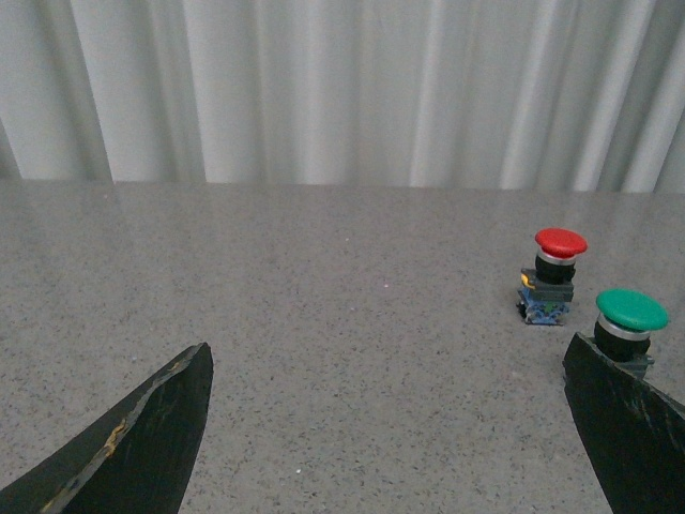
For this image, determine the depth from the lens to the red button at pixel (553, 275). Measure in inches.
13.4 inches
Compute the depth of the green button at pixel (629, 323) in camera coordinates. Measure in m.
0.251 metres
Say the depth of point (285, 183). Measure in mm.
687 millimetres
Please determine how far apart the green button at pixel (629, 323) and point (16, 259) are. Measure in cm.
56.2 centimetres
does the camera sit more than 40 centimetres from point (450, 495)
no
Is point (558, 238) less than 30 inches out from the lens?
yes
